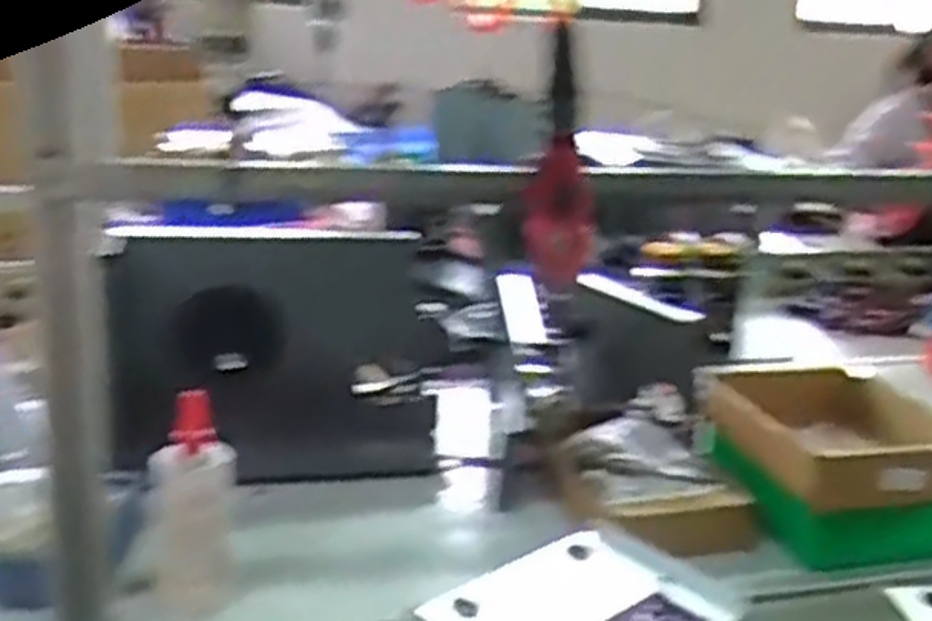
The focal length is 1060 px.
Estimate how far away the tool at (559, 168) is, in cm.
70.8
